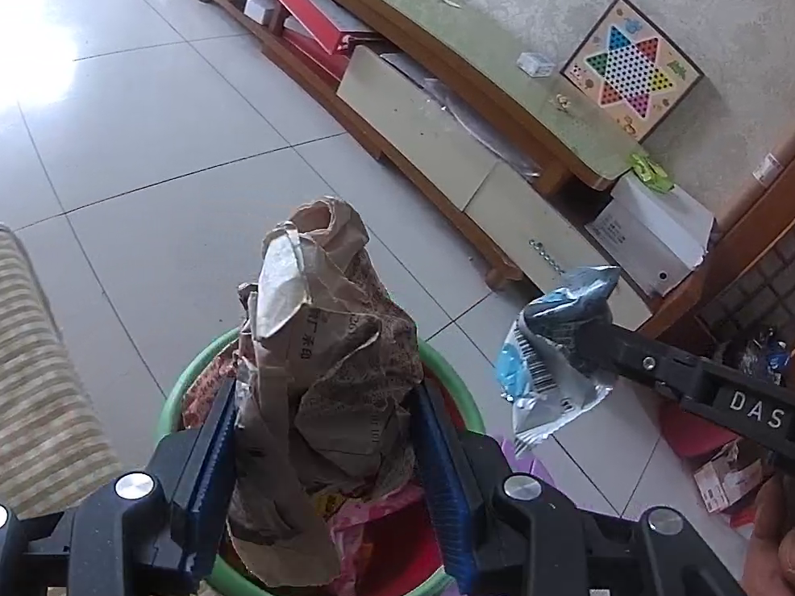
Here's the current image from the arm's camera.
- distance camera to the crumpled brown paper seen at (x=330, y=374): 9.9cm
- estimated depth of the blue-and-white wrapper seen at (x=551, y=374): 19.4cm
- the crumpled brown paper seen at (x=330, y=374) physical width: 3.7cm
